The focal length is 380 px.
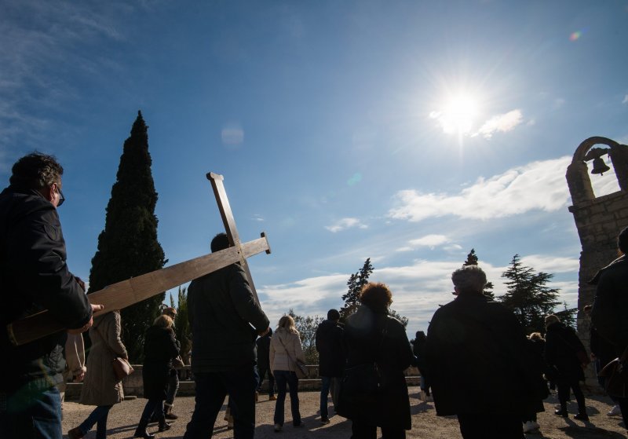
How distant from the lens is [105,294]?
1987 millimetres

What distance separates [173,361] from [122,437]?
47.4 inches

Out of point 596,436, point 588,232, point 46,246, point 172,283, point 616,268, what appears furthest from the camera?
point 588,232

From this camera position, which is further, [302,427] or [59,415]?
[302,427]

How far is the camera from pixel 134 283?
6.97 ft

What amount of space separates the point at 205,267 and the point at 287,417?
5041 mm

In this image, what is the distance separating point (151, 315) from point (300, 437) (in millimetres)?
10521

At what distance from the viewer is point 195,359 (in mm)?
3025

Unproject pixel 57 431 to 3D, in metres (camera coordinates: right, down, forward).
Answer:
(-1.13, 0.93, 1.69)

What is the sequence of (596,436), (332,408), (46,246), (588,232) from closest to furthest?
(46,246) → (596,436) → (332,408) → (588,232)

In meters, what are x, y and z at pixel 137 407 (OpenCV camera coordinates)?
(-3.53, 3.75, 7.67)

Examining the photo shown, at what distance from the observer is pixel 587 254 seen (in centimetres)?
979

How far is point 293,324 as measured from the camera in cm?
690

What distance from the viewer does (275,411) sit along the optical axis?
5.55m

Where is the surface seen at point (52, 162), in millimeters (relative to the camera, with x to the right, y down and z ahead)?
(-1358, -293, 1989)

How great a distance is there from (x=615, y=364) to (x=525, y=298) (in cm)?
2158

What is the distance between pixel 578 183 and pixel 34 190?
1201 cm

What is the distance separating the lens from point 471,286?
120 inches

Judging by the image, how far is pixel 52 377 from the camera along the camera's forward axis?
169 centimetres

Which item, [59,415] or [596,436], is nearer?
[59,415]

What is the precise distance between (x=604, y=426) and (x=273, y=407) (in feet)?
18.3

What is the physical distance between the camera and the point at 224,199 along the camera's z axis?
12.8ft

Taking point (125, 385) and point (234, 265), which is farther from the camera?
point (125, 385)
